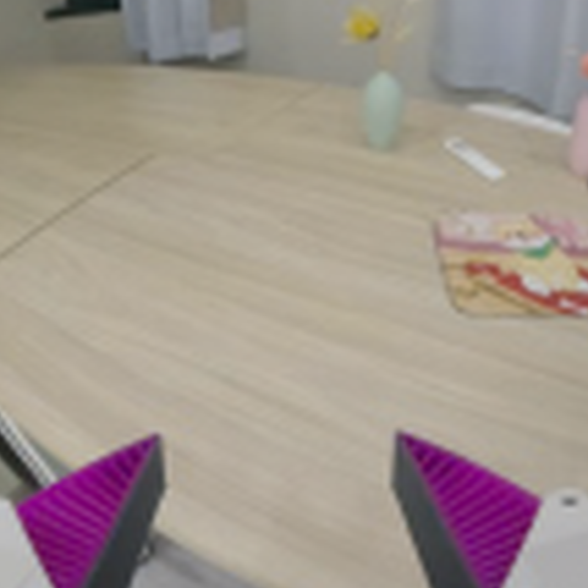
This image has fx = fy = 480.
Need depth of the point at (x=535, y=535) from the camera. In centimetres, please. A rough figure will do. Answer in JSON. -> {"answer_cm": 9}
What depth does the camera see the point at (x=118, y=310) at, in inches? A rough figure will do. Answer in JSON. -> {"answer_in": 20}
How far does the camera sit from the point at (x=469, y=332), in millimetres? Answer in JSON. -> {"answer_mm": 475}
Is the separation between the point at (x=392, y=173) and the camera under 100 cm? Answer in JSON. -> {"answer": true}
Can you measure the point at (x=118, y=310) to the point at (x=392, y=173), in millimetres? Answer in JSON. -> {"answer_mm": 466}
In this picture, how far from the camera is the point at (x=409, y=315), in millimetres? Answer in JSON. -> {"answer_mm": 494}
